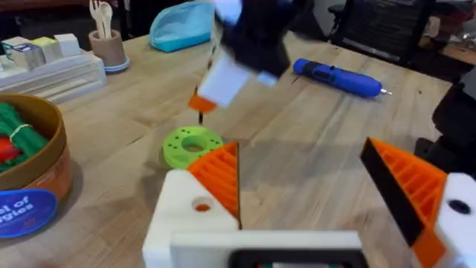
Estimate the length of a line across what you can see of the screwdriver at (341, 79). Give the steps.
Real size ≈ 4.3 cm
Opposite edges: (339, 88), (345, 70)
Apparent size = √((345 - 339)² + (88 - 70)²) = 19 px
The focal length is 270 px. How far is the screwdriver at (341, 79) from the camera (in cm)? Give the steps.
Depth = focal length · real size / apparent size = 270 · 4.3 / 19 = 61.1 cm
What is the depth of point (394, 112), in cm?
58.7
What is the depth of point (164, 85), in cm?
55.0
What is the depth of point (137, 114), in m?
0.465
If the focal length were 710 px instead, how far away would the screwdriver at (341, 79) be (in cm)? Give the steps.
Depth = focal length · real size / apparent size = 710 · 4.3 / 19 = 160.7 cm
